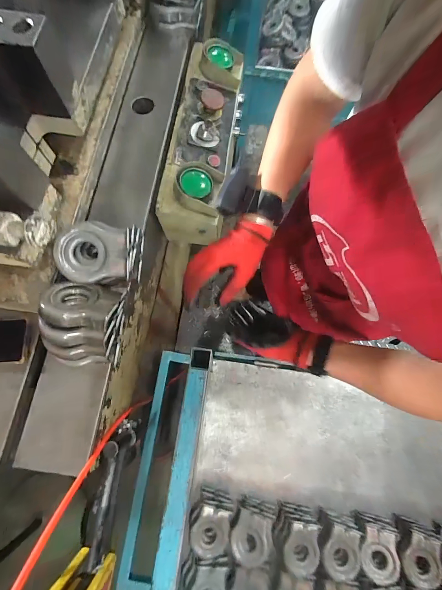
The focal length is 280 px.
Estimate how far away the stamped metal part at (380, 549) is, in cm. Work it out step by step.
Opposite edges: (377, 522), (382, 586)
Actual size: about 16.4 cm
Apparent size = sqrt((382 - 377)^2 + (586 - 522)^2) = 64 px
Depth = focal length * actual size / apparent size = 280 * 16.4 / 64 = 71.8 cm
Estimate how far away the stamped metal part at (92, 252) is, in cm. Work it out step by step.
Opposite edges: (53, 252), (142, 252)
Actual size: about 15.7 cm
Apparent size = 142 - 53 = 89 px
Depth = focal length * actual size / apparent size = 280 * 15.7 / 89 = 49.4 cm
